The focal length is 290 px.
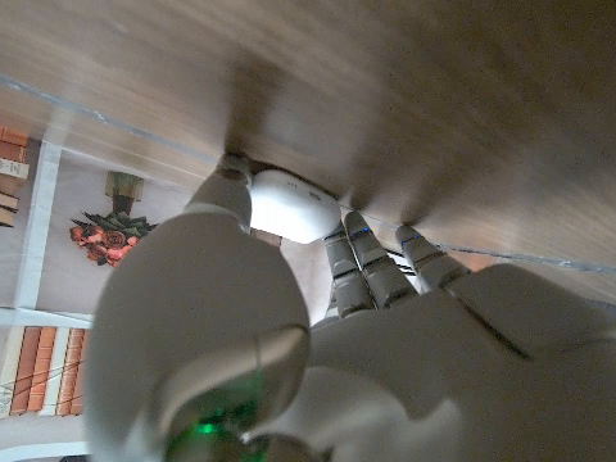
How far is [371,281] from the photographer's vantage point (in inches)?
4.69

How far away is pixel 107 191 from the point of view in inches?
14.63

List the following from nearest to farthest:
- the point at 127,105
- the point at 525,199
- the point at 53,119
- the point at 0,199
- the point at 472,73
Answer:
1. the point at 472,73
2. the point at 525,199
3. the point at 127,105
4. the point at 53,119
5. the point at 0,199

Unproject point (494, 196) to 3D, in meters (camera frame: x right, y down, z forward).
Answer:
(0.063, -0.010, 0.095)

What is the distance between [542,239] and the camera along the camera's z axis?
12.9 centimetres

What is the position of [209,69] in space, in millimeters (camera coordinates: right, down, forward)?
(-23, -35, 69)

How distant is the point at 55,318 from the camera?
0.36 m

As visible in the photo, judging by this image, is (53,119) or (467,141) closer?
(467,141)

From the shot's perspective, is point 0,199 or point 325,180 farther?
point 0,199

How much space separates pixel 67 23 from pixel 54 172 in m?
0.38

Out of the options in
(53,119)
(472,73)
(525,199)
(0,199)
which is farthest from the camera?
(0,199)

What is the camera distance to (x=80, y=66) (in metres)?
0.09

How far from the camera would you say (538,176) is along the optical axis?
0.240 ft

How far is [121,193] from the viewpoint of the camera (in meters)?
0.38

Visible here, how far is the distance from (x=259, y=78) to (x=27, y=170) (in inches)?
16.52

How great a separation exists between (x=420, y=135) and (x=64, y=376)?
1.585ft

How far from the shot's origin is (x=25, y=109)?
0.18 metres

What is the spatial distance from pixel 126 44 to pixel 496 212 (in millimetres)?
129

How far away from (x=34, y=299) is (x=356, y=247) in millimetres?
416

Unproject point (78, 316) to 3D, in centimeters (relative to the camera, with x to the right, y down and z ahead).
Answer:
(-29.1, 10.0, 36.6)

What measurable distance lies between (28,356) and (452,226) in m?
0.48

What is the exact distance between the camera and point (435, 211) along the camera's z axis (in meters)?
0.14
